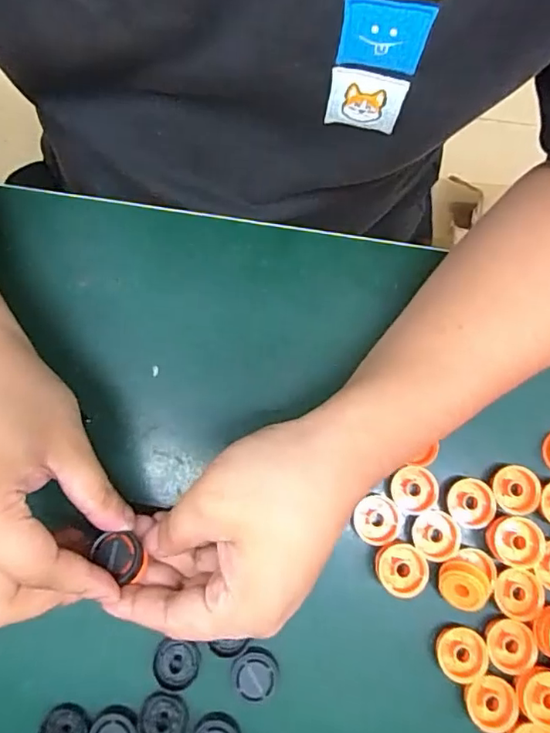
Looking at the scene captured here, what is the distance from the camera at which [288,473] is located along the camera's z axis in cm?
23.3

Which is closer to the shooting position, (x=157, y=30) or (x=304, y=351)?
(x=157, y=30)

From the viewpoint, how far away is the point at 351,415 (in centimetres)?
24.3

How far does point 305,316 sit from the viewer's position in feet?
1.093

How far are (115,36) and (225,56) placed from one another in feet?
0.186

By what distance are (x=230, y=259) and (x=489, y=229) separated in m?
0.151

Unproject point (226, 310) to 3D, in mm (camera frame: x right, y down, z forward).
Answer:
(-31, -36, 335)

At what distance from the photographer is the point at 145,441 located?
318 millimetres

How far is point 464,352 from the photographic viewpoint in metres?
0.257

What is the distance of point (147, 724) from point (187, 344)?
0.205 metres

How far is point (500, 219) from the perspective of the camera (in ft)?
0.938

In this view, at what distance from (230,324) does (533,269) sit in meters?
0.168

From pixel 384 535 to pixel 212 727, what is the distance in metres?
0.133

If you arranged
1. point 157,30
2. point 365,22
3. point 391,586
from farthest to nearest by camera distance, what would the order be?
point 391,586 > point 157,30 > point 365,22

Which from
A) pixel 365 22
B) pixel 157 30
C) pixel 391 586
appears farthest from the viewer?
pixel 391 586

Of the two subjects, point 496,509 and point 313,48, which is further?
point 496,509

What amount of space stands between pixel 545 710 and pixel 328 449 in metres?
0.186

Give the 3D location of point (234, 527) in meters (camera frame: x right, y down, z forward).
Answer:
(-0.017, 0.067, 0.231)

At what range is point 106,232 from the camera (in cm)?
33.2

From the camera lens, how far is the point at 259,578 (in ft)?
0.754

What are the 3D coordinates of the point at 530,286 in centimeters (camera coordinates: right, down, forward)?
(12.1, -3.9, 26.3)

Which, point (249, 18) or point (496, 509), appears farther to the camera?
point (496, 509)

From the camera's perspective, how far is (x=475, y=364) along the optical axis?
25.8cm
